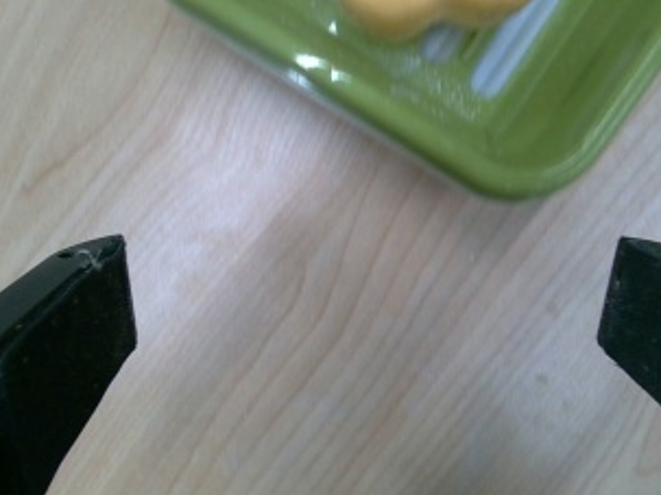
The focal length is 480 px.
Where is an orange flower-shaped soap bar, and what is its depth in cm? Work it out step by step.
Location: (395, 9)
Opposite edges: (345, 10), (515, 10)
Apparent span = 515 − 345 = 170 px
Physical span ≈ 4.2 cm
Distance from the camera = focal length × physical span ÷ apparent span = 480 × 4.2 ÷ 170 = 11.9 cm
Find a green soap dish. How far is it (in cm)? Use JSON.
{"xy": [505, 101], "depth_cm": 13.5}
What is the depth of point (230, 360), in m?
0.164
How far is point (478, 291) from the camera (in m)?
0.153
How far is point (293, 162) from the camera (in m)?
0.152
